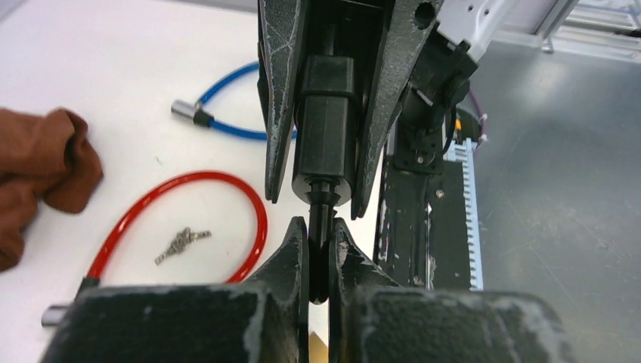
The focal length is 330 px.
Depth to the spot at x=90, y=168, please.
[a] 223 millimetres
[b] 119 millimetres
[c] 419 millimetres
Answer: [c]
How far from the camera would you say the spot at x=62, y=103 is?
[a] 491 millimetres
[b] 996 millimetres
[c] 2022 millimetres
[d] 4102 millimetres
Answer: [a]
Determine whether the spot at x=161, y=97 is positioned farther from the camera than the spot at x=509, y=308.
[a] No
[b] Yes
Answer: [b]
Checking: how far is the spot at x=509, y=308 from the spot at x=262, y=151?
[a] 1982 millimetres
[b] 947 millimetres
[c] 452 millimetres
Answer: [c]
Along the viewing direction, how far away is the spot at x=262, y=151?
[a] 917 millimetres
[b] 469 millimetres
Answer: [b]
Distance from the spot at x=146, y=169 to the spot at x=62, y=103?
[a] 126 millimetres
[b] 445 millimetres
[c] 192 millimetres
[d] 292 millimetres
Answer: [c]
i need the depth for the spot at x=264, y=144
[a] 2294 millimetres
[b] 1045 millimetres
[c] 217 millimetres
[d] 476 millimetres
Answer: [d]
